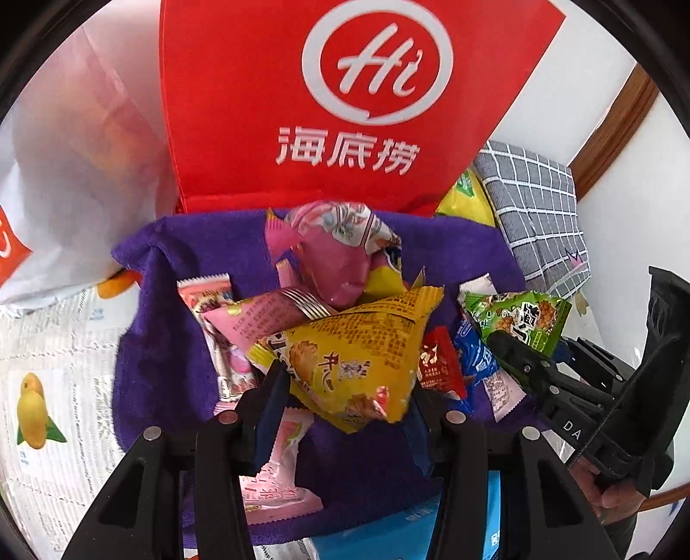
Relative to the camera, the spot at pixel 318,177 sits at a depth of 0.167 m.
Taking depth into account, the spot at pixel 128,401 and the spot at pixel 210,188 are 0.139 m apart.
Comparing the spot at pixel 362,126 and the spot at pixel 128,401, the more distant object is the spot at pixel 362,126.
For the spot at pixel 144,476 versus the spot at pixel 210,188, the deeper object is the spot at pixel 210,188.
The z-distance from the camera to the spot at pixel 382,378 is 0.083 m.
